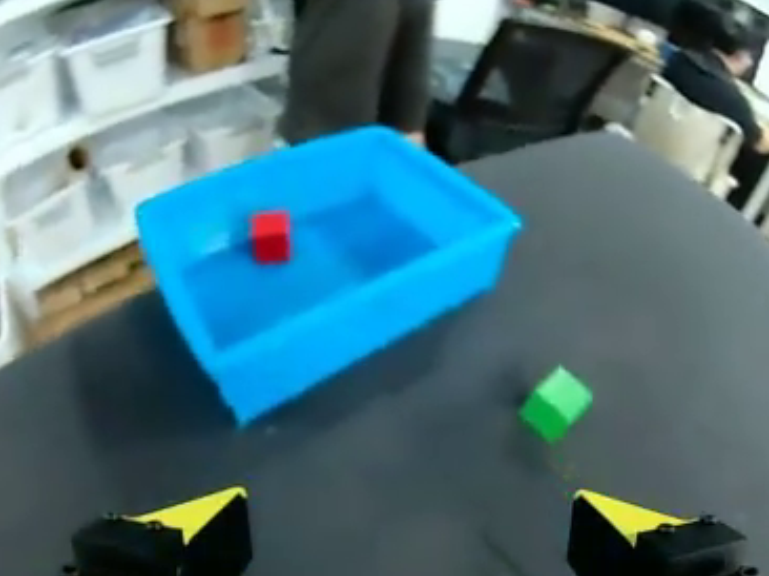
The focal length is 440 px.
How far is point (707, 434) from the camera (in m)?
0.289
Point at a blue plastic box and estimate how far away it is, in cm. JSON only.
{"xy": [398, 238], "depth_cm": 37.4}
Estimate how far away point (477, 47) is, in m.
1.955
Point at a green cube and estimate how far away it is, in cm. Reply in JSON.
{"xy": [562, 398], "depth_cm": 26.0}
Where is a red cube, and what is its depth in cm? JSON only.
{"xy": [272, 234], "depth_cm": 31.5}
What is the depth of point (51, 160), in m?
0.916
